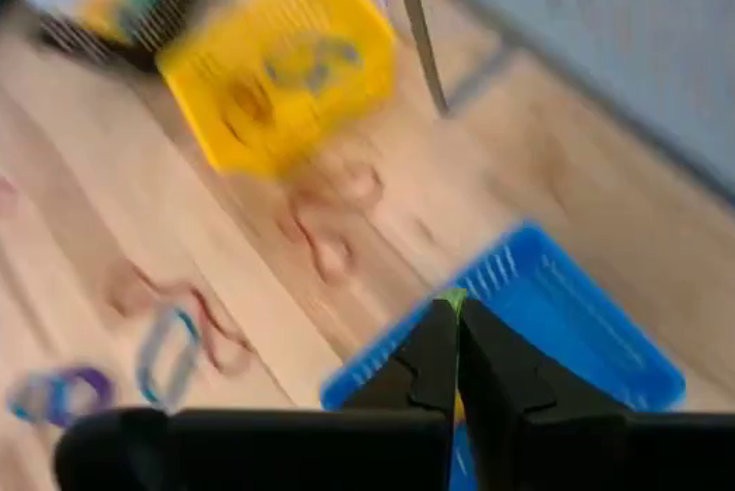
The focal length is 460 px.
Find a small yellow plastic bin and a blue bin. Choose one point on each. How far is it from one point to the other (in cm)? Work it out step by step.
Small yellow plastic bin: pixel (284, 71), depth ~ 38.5 cm
Blue bin: pixel (524, 277), depth ~ 29.5 cm
Offset in the image plane ~ 24.6 cm
Depth offset = 38.5 - 29.5 = 9.0 cm
Straight-line distance = sqrt(offset in the image plane**2 + depth offset**2) = sqrt(24.6**2 + 9.0**2) = 26.2 cm
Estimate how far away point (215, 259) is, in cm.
35.7
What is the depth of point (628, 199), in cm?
29.8
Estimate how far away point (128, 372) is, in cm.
34.8
